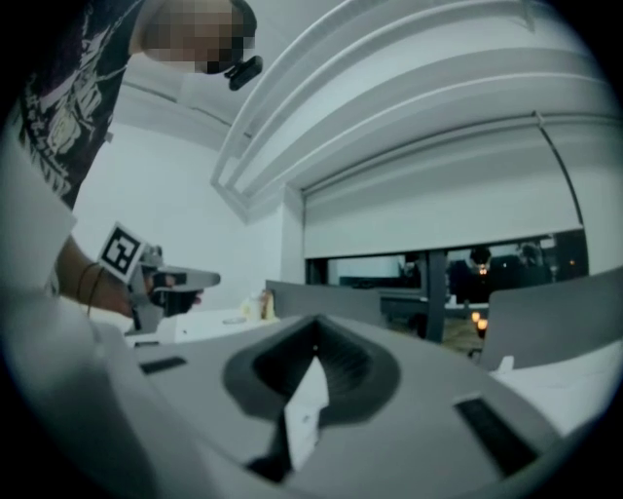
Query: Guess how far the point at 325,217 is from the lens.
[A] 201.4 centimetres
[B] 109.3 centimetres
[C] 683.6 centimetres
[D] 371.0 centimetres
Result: [B] 109.3 centimetres
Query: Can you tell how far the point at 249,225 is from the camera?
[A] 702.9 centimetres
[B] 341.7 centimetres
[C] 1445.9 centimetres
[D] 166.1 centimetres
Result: [D] 166.1 centimetres
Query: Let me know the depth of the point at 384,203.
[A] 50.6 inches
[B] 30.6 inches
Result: [B] 30.6 inches
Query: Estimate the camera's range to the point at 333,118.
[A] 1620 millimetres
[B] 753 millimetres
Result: [B] 753 millimetres
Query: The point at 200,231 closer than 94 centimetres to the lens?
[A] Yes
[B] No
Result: [B] No
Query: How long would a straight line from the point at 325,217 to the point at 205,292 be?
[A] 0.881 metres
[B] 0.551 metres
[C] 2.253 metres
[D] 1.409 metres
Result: [D] 1.409 metres
